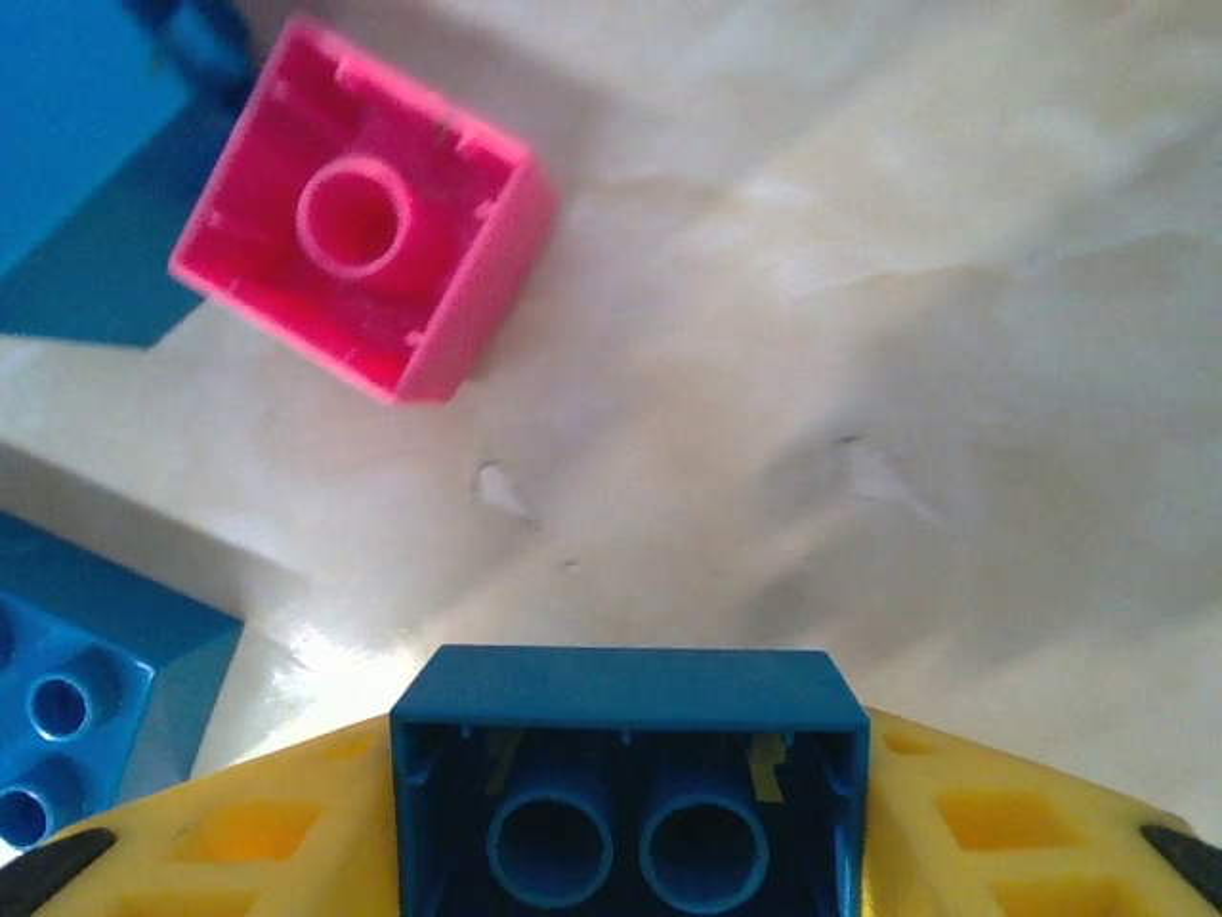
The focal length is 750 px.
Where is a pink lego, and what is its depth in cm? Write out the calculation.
Position in the image: (371, 224)
Edges: (293, 344), (440, 96)
Apparent span = sqrt((440 - 293)^2 + (344 - 96)^2) = 288 px
Actual span ≈ 3.2 cm
Depth = focal length * actual span / apparent span = 750 * 3.2 / 288 = 8.3 cm
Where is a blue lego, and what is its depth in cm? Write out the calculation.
Position in the image: (575, 782)
Edges: (396, 781), (865, 781)
Apparent span = 865 - 396 = 469 px
Actual span ≈ 4.8 cm
Depth = focal length * actual span / apparent span = 750 * 4.8 / 469 = 7.7 cm
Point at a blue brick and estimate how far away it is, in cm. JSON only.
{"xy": [121, 90], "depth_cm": 7.6}
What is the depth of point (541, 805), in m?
0.082
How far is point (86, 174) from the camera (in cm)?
7.7
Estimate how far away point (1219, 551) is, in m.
0.098
